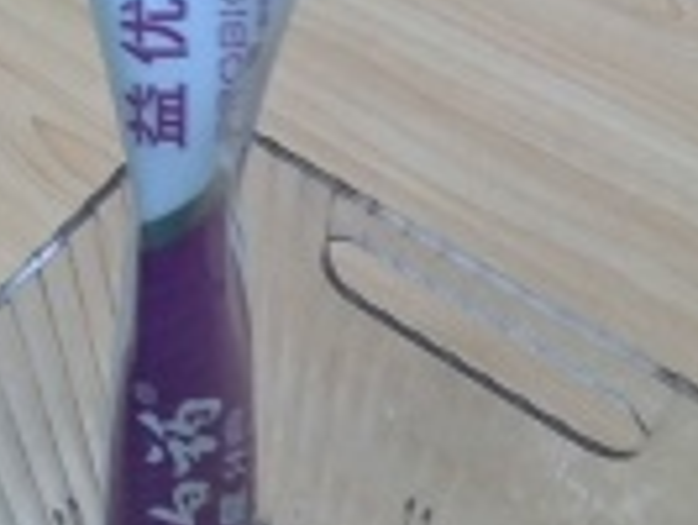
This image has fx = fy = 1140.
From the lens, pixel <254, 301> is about 0.19m away.
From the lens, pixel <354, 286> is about 0.18m away.
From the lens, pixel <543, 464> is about 0.18m away.
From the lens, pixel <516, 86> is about 0.35m away.
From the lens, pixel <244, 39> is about 0.13m away.
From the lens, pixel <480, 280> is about 0.16m away.
